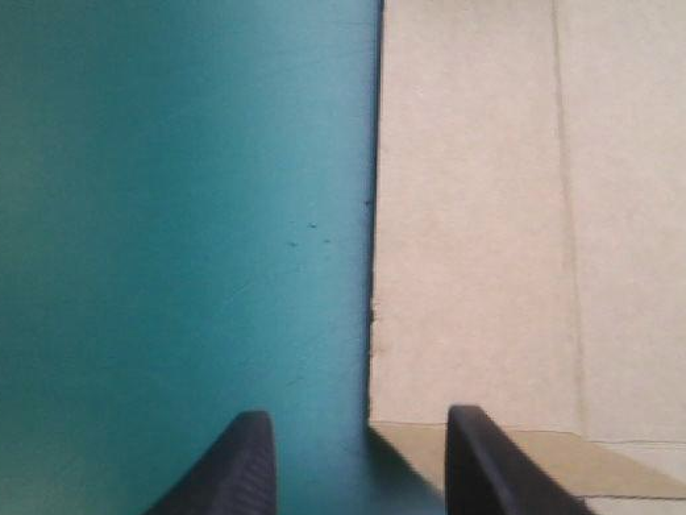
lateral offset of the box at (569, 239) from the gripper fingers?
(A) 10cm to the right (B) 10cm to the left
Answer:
A
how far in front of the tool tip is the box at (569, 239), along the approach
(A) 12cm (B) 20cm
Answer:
B
